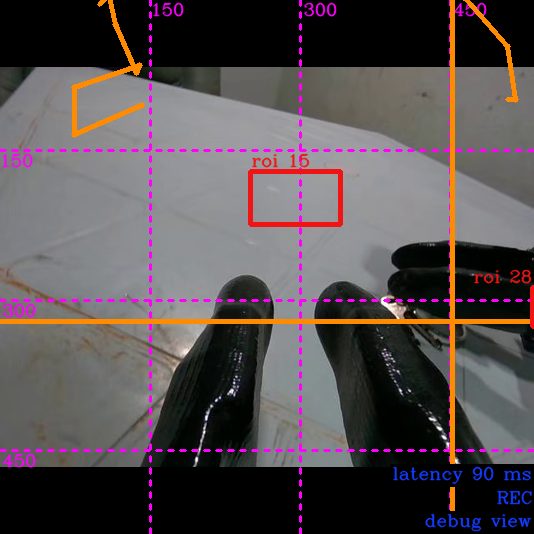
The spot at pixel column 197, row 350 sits 6.7 centimeters from the camera.
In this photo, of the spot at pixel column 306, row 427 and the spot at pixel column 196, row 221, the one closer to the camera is the spot at pixel column 306, row 427.
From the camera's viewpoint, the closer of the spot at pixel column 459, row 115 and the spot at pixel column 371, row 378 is the spot at pixel column 371, row 378.
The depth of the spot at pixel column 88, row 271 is 17.3 centimeters.
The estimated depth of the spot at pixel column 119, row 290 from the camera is 16.7 centimeters.
